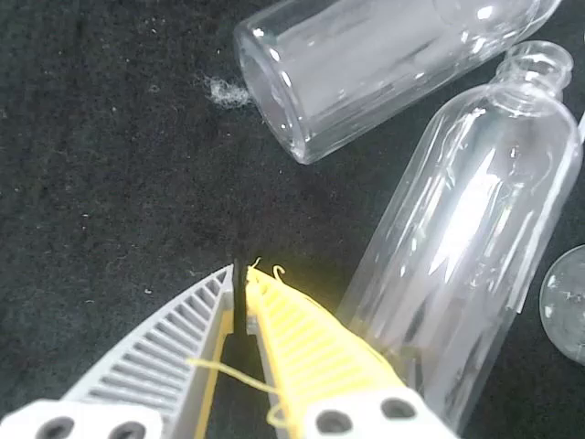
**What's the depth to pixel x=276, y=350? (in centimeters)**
Roughly 9.5 centimeters

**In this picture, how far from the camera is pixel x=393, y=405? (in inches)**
Roughly 2.9 inches

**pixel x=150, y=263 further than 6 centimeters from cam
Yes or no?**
Yes

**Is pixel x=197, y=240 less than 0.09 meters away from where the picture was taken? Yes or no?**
No

